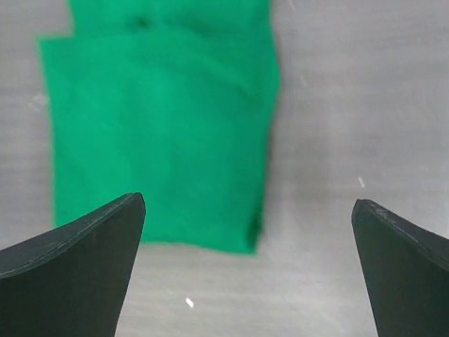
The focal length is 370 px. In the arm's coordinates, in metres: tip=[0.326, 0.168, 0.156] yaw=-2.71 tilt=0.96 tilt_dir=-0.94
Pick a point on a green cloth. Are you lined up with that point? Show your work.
Green cloth: at (162, 84)
Spot straight below the gripper: (298, 197)
Gap right in the image: about -0.102 m
Gap up in the image: about 0.088 m
Image right, in the arm's axes = (cos(yaw), sin(yaw)) = (cos(-2.71), sin(-2.71)) = (-0.908, -0.418)
Image up, in the arm's axes = (-sin(yaw), cos(yaw)) = (0.418, -0.908)
Move = gap right * image right + gap up * image up = -0.102 * (-0.908, -0.418) + 0.088 * (0.418, -0.908) = (0.129, -0.037) m
Target = tip + move = (0.326, 0.168) + (0.129, -0.037) = (0.455, 0.131) m
Distance to move = sqrt(0.129^2 + (-0.037)^2) = 0.134 m
Lined up (within 0.02 m)? 0.134 >= 0.02, so no
